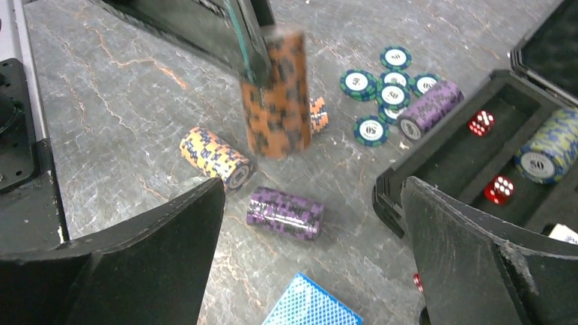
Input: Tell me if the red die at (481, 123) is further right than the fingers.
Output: Yes.
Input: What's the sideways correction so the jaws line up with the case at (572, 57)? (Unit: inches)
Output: 10.5 inches to the right.
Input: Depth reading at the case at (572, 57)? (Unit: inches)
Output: About 13.1 inches.
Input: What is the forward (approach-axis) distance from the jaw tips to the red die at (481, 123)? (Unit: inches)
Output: About 5.3 inches.
